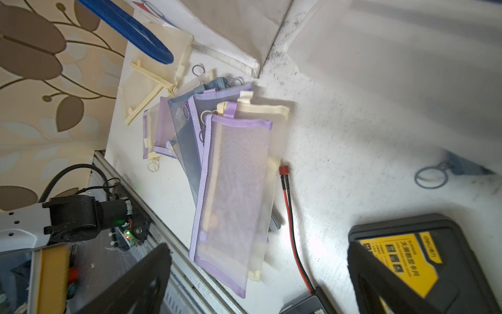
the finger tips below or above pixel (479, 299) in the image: above
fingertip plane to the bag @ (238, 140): 8 inches
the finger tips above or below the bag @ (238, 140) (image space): below
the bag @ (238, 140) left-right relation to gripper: left
